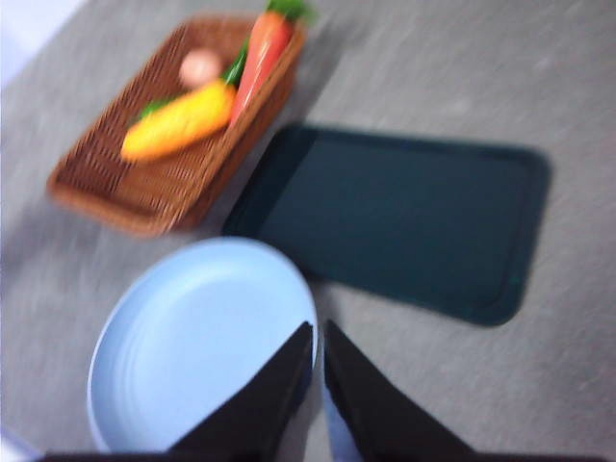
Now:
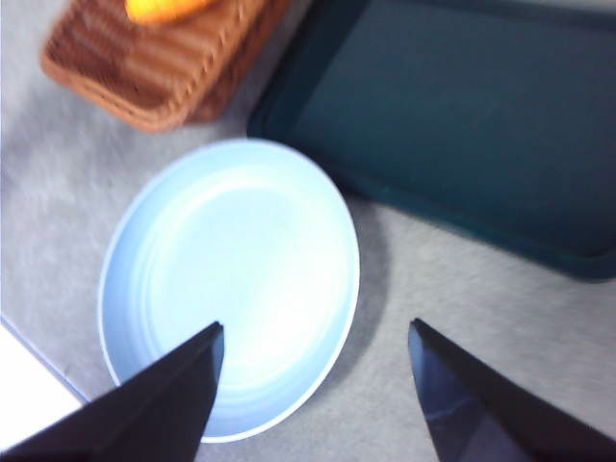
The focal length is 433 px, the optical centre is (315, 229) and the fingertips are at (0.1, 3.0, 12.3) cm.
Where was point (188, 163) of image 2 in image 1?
[173, 261]
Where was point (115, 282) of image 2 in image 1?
[104, 362]
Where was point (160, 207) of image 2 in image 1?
[145, 299]
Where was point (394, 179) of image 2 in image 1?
[341, 262]
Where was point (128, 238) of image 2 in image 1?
[118, 324]
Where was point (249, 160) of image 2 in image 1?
[225, 255]
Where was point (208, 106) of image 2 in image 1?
[190, 217]
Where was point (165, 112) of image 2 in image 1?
[154, 223]
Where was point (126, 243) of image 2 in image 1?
[116, 329]
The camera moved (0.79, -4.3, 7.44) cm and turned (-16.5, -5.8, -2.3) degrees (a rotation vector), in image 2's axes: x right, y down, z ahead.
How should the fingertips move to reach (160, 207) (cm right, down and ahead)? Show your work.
In image 1: (145, 299)
Lens distortion: small
With the camera's turn undone = (145, 299) rotated by (16.5, 5.8, 2.3) degrees = (194, 167)
Parallax in y = 167 − 207 = -40 px
Pixels from centre = 167 − 229 = -62 px
Depth = (focal length × move down − pixels from centre × move ahead) ÷ parallax = (433 × (-4.3) − (-62) × 7.44) ÷ (-40) = (-1861.9 − (-461.28)) ÷ (-40) = -1400.62 ÷ (-40) = 35.0 cm
Right of the camera = (x − centre x) × depth ÷ focal length = (160 − 315) × 35.0 ÷ 433 = -12.5 cm
Down from the camera = (y − centre y) × depth ÷ focal length = (207 − 229) × 35.0 ÷ 433 = -1.8 cm
Offset = (right, down, depth) − fingertips = (-12.5, -1.8, 35.0) − (0.1, 3.0, 12.3) = (-12.6, -4.8, 22.7) cm
If I closed now, would that point be between the fingertips? no
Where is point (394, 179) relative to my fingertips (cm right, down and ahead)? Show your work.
In image 1: (341, 262)
Lens distortion: small
With the camera's turn undone = (341, 262) rotated by (16.5, 5.8, 2.3) degrees = (388, 137)
Parallax in y = 137 − 179 = -42 px
Pixels from centre = 137 − 229 = -92 px
Depth = (focal length × move down − pixels from centre × move ahead) ÷ parallax = (433 × (-4.3) − (-92) × 7.44) ÷ (-42) = (-1861.9 − (-684.48)) ÷ (-42) = -1177.42 ÷ (-42) = 28.0 cm
Right of the camera = (x − centre x) × depth ÷ focal length = (394 − 315) × 28.0 ÷ 433 = 5.1 cm
Down from the camera = (y − centre y) × depth ÷ focal length = (179 − 229) × 28.0 ÷ 433 = -3.2 cm
Offset = (right, down, depth) − fingertips = (5.1, -3.2, 28.0) − (0.1, 3.0, 12.3) = (5.0, -6.2, 15.7) cm
If I closed now, would that point be between the fingertips? no
